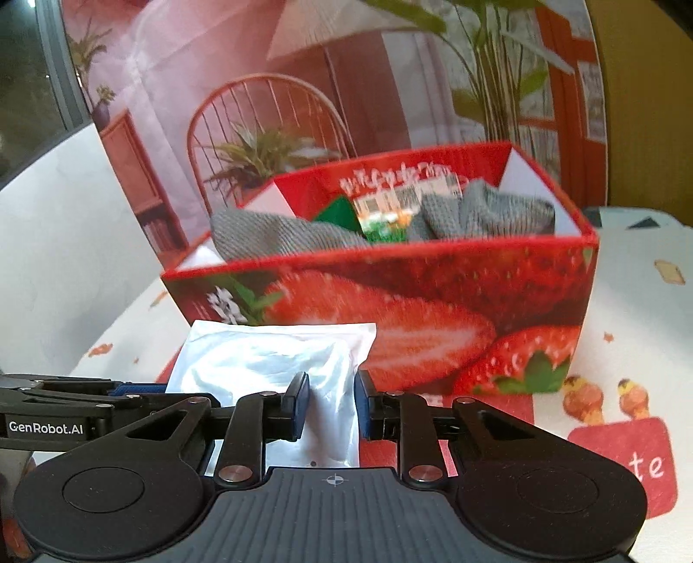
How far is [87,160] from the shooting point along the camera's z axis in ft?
2.70

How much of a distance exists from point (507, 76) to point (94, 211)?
1266mm

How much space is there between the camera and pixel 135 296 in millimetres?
1104

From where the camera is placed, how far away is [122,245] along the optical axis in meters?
1.01

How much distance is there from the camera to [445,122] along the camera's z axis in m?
0.48

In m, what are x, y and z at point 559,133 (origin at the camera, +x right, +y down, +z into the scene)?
(0.398, -0.296, 0.402)

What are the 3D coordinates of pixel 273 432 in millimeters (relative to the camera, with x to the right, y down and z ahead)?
(-18, 39, 91)

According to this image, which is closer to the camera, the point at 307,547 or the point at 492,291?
the point at 307,547

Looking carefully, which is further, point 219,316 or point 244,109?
point 244,109

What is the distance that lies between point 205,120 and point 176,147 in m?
0.12

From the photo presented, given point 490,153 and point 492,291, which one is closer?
point 492,291

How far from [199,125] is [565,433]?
817 mm

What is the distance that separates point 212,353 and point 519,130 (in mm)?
576

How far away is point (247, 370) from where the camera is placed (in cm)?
16.2

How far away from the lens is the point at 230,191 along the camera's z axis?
0.72m

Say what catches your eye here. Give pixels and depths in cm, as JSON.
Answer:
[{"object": "green snack packet", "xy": [381, 217], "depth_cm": 34.4}]

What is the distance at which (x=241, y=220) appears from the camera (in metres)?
0.24

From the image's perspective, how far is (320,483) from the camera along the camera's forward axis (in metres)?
0.06
